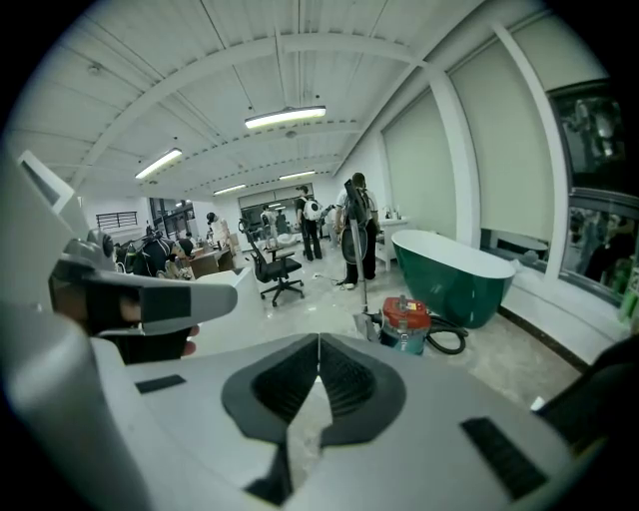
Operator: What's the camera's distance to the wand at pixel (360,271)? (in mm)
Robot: 811mm or so.
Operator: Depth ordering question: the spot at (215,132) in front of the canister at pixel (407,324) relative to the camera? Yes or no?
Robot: No
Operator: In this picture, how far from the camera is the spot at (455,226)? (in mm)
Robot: It's 1496mm away.
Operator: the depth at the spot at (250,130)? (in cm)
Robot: Its depth is about 220.3cm.
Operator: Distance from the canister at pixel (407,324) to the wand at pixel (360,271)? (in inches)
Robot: Just about 15.5in.
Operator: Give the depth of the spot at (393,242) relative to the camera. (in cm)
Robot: 151.3cm, roughly.
